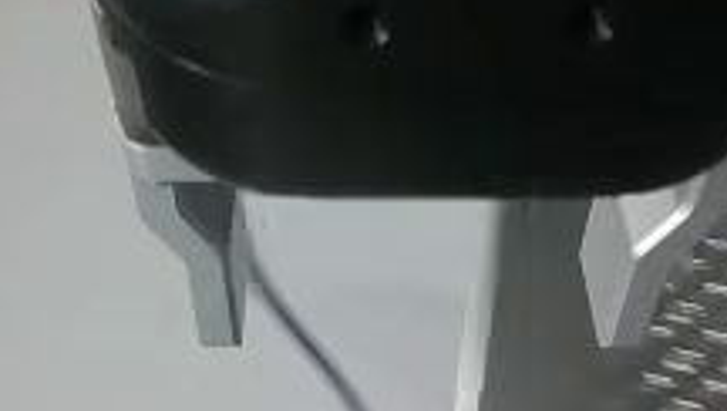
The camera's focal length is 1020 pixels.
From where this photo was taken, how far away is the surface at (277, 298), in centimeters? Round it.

40

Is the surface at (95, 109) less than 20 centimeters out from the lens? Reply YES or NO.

NO

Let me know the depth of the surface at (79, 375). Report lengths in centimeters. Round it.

39

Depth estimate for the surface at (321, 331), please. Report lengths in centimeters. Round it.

39

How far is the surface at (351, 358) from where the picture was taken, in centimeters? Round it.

38

